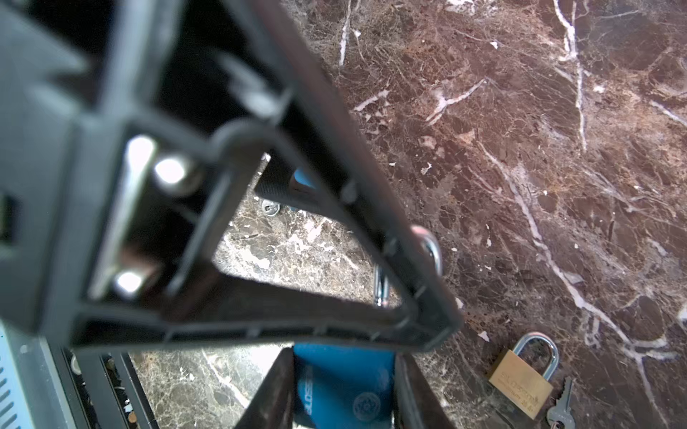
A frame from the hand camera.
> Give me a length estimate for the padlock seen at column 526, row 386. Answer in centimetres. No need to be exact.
5
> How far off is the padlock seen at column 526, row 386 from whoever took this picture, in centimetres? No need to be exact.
17
